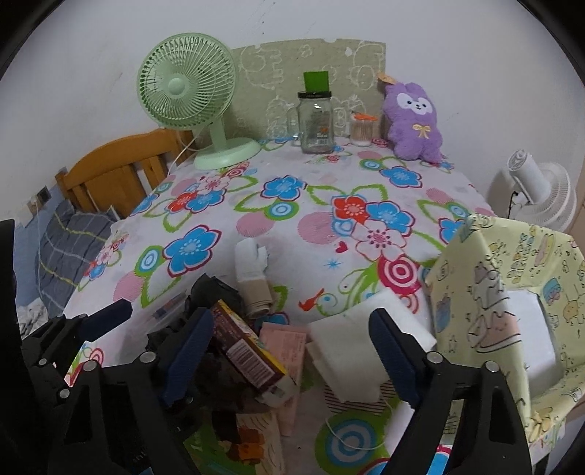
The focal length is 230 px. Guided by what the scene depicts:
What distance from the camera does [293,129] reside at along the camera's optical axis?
55.2 centimetres

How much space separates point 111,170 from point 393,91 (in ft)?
3.22

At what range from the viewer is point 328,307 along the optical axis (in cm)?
20.1

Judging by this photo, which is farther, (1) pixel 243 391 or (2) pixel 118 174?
(2) pixel 118 174

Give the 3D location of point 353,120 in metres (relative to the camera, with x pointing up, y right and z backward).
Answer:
(0.303, 0.145, -0.446)

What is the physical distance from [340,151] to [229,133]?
33.3 cm

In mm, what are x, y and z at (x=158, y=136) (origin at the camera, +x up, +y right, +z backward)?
(353, -411, -544)

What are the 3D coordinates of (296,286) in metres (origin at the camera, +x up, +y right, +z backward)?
(-0.036, 0.006, -0.221)

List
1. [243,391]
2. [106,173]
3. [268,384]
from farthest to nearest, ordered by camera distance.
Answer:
[106,173] → [243,391] → [268,384]

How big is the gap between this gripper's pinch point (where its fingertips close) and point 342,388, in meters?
0.07

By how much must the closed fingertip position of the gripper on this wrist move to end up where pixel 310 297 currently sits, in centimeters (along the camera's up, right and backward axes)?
(-0.8, 1.8, -8.1)

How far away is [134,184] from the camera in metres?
0.69

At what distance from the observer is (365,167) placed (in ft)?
1.30

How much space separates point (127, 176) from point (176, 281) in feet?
2.37

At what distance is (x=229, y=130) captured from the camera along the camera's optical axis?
0.57m

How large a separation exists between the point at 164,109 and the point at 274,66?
0.977 feet

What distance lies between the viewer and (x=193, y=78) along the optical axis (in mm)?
283

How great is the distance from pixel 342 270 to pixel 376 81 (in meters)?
0.51

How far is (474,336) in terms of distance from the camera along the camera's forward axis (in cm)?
9.6

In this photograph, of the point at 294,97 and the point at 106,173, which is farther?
the point at 106,173

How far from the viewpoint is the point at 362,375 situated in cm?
12.9

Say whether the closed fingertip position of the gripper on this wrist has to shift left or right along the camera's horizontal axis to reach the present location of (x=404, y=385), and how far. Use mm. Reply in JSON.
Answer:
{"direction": "right", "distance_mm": 41}

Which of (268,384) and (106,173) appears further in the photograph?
(106,173)

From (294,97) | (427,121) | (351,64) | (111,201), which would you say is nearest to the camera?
(427,121)

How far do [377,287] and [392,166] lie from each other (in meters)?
0.30

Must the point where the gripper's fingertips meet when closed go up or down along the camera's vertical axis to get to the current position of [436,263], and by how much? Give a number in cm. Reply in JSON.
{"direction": "up", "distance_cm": 2.4}

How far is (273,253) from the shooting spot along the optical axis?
25.8cm
